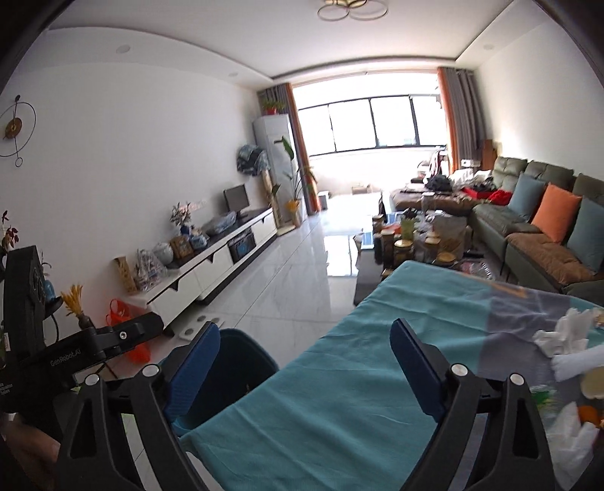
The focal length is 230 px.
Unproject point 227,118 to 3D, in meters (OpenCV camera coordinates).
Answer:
(-1.046, -1.969, 2.615)

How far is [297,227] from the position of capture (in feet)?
11.471

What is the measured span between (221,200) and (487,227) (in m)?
2.840

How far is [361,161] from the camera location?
460.9 cm

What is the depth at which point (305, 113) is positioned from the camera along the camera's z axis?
14.524ft

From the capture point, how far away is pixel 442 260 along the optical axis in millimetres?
850

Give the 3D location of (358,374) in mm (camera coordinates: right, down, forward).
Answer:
(60, 123, 227)

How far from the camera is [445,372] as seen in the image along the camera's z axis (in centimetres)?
6.7

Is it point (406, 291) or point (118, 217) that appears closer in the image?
point (406, 291)

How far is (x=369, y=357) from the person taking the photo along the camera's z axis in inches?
9.68

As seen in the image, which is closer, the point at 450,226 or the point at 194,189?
the point at 450,226

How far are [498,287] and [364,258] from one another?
3.205ft

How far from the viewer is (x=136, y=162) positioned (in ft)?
4.777

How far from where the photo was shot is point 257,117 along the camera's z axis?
334.3 centimetres

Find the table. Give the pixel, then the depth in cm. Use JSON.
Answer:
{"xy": [340, 377], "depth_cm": 22.9}

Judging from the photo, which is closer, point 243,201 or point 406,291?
point 406,291

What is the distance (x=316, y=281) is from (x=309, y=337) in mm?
666

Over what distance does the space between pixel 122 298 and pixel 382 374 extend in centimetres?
181.4
